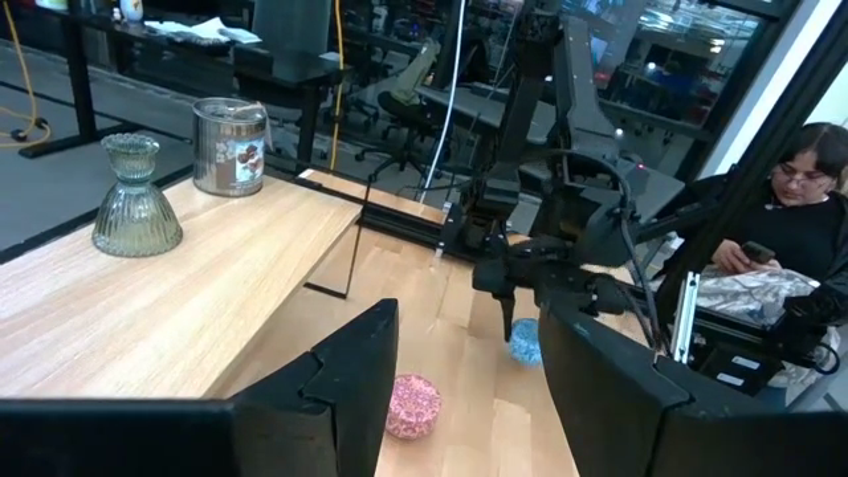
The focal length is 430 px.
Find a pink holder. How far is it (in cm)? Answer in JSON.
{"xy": [416, 398], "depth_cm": 44.7}
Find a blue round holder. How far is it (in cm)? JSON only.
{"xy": [525, 350], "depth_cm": 55.7}
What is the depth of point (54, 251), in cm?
34.6
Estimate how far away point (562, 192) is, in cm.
47.3
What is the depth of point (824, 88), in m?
0.561
